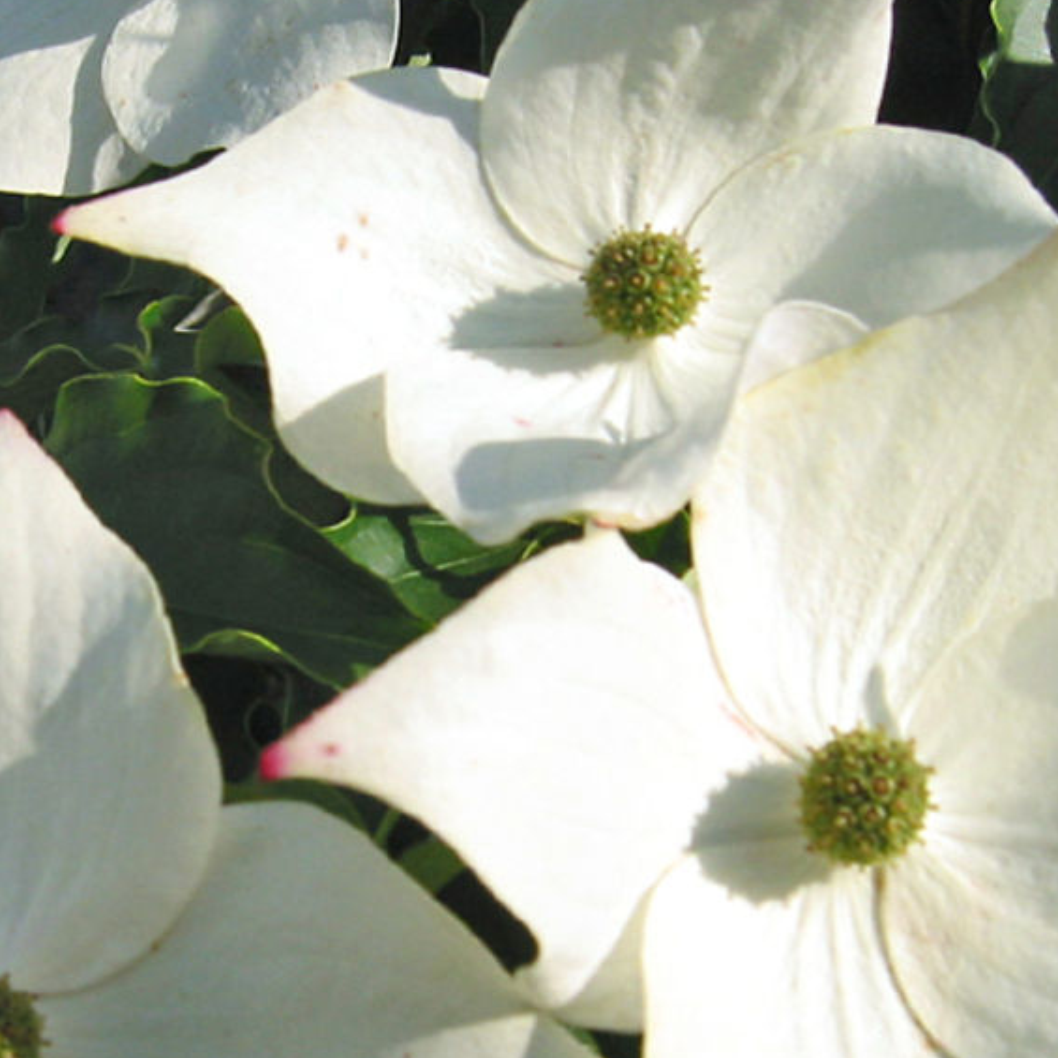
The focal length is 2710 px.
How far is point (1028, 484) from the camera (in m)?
0.206
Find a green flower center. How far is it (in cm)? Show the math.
Pixel: (864, 796)
Opposite edges: (832, 860), (896, 736)
Span in pixels = √((896 − 832)² + (860 − 736)²) = 140 px
Actual span ≈ 1.0 cm
Distance from the camera = focal length × actual span ÷ span in pixels = 2710 × 1.0 ÷ 140 = 19.4 cm
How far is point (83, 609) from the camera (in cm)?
20.3
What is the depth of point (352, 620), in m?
0.219
